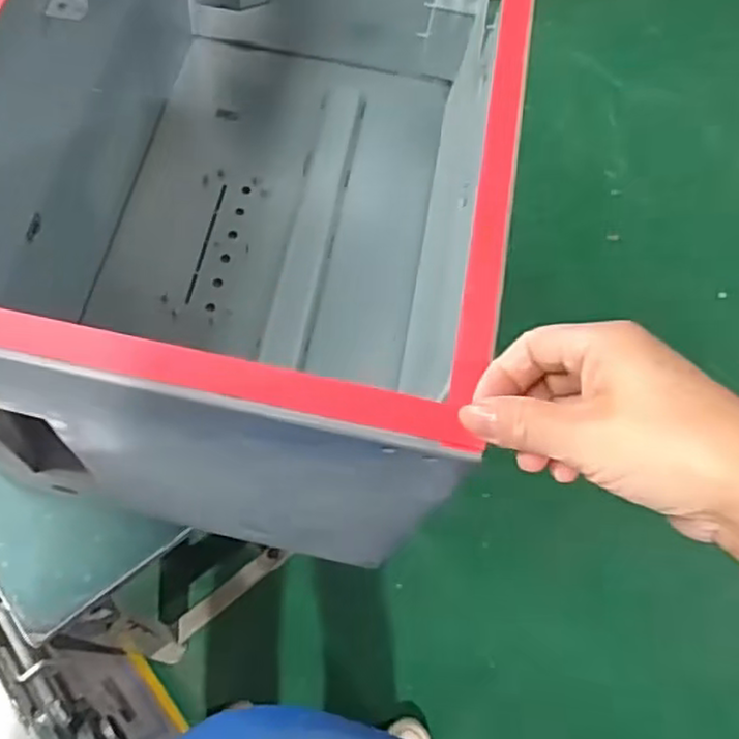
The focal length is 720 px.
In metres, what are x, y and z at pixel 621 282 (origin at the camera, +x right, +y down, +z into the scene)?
(0.585, -0.213, 1.779)

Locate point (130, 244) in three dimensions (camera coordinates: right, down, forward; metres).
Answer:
(-0.232, -0.121, 0.665)

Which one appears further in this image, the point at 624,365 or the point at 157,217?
the point at 157,217

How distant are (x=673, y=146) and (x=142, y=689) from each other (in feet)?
5.459

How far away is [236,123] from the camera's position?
2.456 ft

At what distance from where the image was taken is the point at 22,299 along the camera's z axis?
509mm

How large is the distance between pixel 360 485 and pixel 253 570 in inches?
33.34

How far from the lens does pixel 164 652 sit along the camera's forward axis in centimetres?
110.3

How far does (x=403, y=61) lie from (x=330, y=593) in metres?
0.860

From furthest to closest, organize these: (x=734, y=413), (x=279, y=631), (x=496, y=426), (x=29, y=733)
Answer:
1. (x=279, y=631)
2. (x=29, y=733)
3. (x=496, y=426)
4. (x=734, y=413)

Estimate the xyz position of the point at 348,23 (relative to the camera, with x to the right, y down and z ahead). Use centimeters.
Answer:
(-2.9, -39.8, 81.1)

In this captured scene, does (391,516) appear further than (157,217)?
No

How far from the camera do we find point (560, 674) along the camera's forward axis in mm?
1319

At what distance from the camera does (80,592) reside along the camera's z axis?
1.799 feet

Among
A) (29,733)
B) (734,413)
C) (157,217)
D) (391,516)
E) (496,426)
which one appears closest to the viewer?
(734,413)

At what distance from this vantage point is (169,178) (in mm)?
697

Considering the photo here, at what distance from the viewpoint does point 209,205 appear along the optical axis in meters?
0.694

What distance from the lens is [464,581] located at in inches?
51.30

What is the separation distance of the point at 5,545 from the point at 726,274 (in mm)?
1538

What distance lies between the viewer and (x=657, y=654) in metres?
1.349

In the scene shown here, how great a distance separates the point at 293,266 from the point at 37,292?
0.232 metres

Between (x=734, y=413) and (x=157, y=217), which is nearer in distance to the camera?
(x=734, y=413)

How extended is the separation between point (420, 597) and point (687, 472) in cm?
108.6
